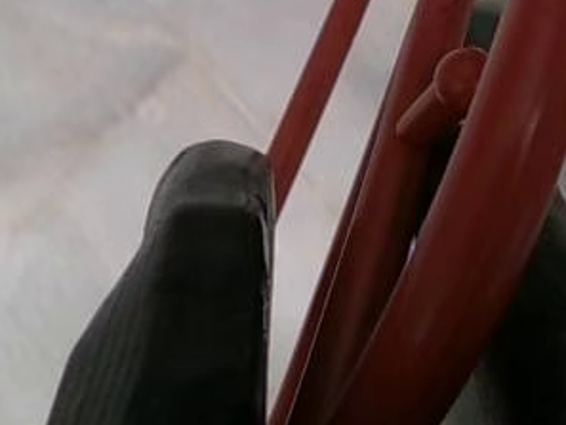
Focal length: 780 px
Q: Camera distance of the spot at <416, 109>, in mm? Roughly is fine. Spell it out.
A: Eighty-two millimetres.
Q: Tell me: the spot at <98, 332> or the spot at <258, 109>, which is nearer the camera?
A: The spot at <98, 332>.
Q: Can you tell how far the spot at <206, 21> is from the camera, in mm? Roughly is fine. Spell it out.
A: Six hundred eleven millimetres.
Q: Compare the spot at <406, 79> with the spot at <216, 254>: which one is closer to the camera?
A: The spot at <216, 254>.
Q: Need depth of the spot at <214, 124> from the camera. Report lengths in mm. Roughly is fine. Spell it out.
A: Six hundred thirty-seven millimetres.
Q: Estimate how far the spot at <206, 21> lies from the spot at <416, 109> in the physical scene. Report lengths in mm. Roughly is fine. Spell it out.
A: Five hundred fifty-three millimetres.
